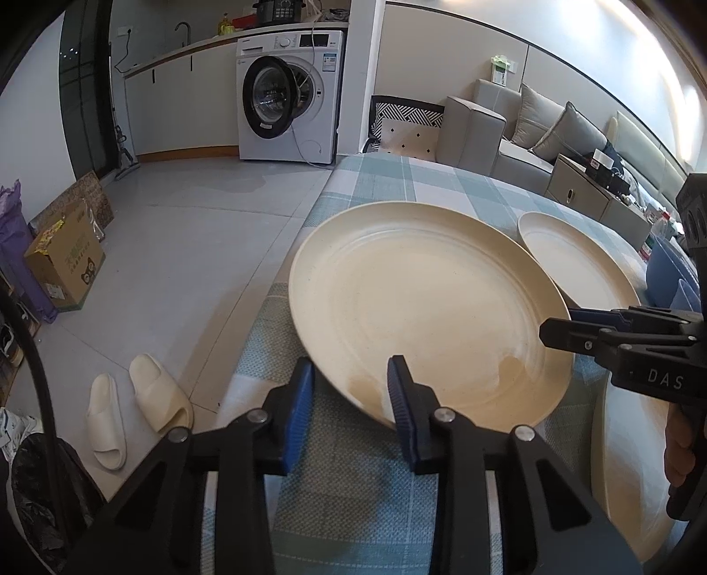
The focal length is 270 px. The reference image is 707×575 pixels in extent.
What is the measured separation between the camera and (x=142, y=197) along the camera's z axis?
119.3cm

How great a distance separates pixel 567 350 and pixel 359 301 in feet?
0.452

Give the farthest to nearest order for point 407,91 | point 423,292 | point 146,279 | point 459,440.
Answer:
1. point 407,91
2. point 146,279
3. point 423,292
4. point 459,440

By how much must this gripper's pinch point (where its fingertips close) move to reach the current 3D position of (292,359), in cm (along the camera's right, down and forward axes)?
(-3.2, 0.2, 1.5)

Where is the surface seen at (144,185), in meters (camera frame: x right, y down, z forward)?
(-1.389, -0.727, 1.315)

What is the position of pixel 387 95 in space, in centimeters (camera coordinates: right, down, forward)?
(25.8, -142.0, 155.4)

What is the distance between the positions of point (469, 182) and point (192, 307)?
0.790 m

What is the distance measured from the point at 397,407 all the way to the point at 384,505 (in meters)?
0.056

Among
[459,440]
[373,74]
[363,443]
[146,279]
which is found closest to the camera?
[459,440]

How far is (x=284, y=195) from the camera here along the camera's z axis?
1225 millimetres

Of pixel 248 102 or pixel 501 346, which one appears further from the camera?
pixel 248 102

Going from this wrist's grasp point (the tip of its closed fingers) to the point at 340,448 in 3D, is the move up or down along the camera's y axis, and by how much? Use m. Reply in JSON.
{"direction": "down", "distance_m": 0.039}

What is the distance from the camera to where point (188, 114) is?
1.343 m

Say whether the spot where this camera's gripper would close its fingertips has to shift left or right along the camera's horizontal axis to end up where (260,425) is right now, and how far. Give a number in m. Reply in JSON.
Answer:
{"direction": "left", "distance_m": 0.026}

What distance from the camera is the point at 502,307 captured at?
183mm

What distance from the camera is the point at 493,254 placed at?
0.693ft

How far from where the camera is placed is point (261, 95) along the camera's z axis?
1.145m

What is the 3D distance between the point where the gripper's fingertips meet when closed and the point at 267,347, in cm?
5.1

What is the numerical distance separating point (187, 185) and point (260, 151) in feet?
1.609

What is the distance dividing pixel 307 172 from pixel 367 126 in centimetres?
61.2

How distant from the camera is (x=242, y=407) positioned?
0.122 m

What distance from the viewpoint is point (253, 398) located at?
12.7cm

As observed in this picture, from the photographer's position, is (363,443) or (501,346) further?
(501,346)

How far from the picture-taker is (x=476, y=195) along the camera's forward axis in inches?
13.22

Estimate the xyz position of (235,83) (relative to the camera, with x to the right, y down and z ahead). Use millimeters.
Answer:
(-717, -1296, 1186)

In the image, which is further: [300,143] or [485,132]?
[300,143]

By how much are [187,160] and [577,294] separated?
7.346 ft
